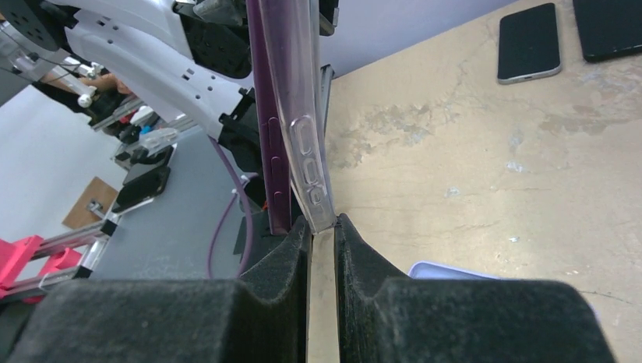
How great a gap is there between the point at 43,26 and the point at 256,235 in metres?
0.336

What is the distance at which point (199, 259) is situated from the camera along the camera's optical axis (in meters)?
0.523

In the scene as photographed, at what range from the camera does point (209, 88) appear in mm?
411

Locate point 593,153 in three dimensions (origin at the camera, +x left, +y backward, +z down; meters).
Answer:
(-0.265, -0.321, -0.027)

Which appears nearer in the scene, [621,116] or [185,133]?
[621,116]

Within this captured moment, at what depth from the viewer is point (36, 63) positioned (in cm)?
44.1

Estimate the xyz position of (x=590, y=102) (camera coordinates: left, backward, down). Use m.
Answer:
(-0.290, -0.355, -0.085)

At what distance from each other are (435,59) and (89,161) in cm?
250.8

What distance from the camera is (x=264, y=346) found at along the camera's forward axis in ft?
0.167

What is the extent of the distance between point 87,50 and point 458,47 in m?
0.507

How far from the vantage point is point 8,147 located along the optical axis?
6.494 feet

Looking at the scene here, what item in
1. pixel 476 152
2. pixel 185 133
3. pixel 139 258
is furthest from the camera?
pixel 185 133

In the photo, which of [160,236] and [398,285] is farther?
[160,236]

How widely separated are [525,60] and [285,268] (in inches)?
18.69

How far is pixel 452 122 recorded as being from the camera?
440 mm

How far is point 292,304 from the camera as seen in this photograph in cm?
6.1

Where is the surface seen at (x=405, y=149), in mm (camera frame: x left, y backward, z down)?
(-113, -452, -42)

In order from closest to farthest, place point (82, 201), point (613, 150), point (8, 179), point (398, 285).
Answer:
point (398, 285), point (613, 150), point (8, 179), point (82, 201)

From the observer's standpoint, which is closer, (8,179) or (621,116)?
(621,116)

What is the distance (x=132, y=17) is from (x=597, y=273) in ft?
1.500

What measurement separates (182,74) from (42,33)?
14.4cm

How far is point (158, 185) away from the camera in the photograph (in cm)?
73.6

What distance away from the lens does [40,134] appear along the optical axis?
211.7 cm
